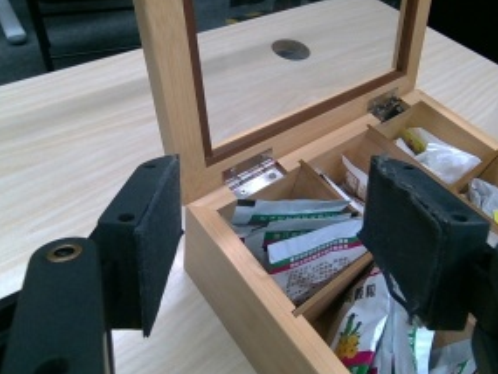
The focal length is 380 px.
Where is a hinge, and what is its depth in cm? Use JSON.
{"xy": [257, 172], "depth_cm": 23.3}
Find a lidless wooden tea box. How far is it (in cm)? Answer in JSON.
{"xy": [276, 86], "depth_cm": 23.1}
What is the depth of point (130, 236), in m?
0.071
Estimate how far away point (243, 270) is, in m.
0.187
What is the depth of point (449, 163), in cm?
26.9
